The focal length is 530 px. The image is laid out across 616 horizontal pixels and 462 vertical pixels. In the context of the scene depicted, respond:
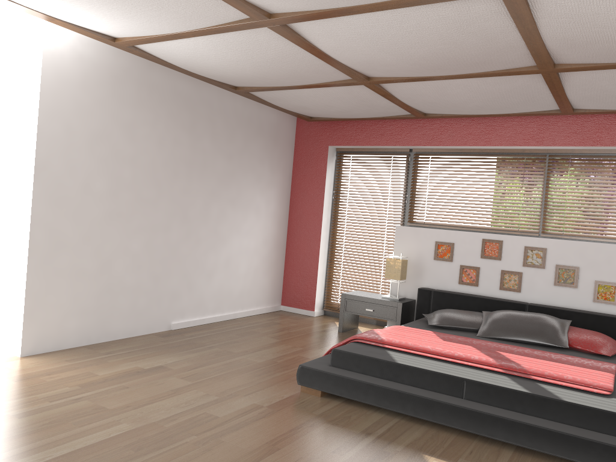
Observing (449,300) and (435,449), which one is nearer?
(435,449)

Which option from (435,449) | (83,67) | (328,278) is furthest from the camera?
(328,278)

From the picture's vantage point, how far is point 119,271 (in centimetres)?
461

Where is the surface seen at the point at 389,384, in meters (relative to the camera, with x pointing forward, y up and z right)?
(3.39, -0.98, 0.52)

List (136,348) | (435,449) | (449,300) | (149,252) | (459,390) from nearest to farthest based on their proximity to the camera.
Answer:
1. (435,449)
2. (459,390)
3. (136,348)
4. (149,252)
5. (449,300)

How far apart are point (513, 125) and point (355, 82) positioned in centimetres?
195

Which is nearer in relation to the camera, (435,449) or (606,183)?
(435,449)

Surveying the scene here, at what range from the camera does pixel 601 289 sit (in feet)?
16.0

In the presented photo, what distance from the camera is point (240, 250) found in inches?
237

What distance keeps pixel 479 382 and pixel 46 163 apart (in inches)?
133

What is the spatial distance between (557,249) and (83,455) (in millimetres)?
4378

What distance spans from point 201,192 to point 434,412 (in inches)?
128

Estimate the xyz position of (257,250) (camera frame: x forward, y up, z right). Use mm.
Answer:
(6287, -230, -599)

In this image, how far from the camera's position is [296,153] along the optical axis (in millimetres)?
6755

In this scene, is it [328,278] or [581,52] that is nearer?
[581,52]

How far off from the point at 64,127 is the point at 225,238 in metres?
2.16

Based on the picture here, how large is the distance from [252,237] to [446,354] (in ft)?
10.2

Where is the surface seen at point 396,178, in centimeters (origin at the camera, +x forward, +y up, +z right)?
(623, 61, 103)

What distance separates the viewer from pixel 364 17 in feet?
9.96

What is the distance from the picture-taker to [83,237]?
14.1ft

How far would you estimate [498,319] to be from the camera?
15.1 feet

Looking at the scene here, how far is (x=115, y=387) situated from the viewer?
3450 millimetres

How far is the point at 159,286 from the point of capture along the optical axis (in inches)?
198
